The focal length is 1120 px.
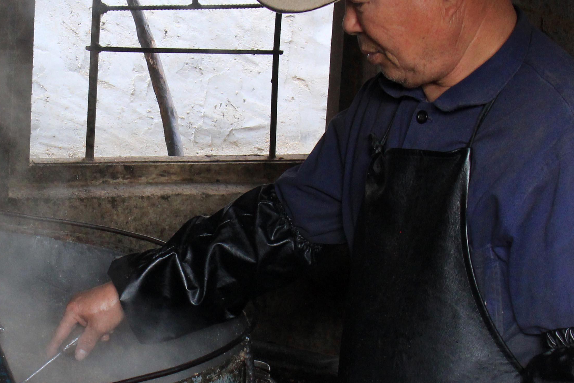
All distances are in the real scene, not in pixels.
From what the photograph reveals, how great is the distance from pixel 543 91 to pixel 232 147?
33.7ft

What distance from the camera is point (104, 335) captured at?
2635 mm

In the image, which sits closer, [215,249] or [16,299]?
[215,249]

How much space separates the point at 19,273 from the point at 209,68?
977cm

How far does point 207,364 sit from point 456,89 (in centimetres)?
75

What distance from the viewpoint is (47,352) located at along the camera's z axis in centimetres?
267

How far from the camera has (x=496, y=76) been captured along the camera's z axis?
2.19 meters

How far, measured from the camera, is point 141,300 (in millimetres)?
2597

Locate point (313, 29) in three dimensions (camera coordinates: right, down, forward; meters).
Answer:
(0.29, -1.92, 13.54)

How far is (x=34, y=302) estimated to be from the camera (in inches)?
127

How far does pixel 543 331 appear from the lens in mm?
2049

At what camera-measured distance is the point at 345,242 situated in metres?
2.62

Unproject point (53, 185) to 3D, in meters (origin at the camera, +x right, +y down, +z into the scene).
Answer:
(-0.92, -0.03, 4.34)

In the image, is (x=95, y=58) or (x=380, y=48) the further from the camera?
(x=95, y=58)

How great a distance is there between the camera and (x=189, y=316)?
267 centimetres

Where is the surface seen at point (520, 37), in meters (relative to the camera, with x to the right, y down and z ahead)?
(0.44, -0.29, 2.23)

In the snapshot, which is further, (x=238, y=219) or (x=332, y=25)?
(x=332, y=25)

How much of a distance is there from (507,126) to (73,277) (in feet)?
4.86

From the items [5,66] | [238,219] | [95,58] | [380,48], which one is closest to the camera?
[380,48]

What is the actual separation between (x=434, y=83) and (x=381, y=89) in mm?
214

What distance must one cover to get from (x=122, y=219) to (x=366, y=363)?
220 centimetres

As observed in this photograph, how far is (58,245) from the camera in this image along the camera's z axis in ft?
10.2

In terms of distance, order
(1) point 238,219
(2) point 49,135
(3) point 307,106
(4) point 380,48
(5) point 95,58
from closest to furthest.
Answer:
(4) point 380,48, (1) point 238,219, (5) point 95,58, (2) point 49,135, (3) point 307,106
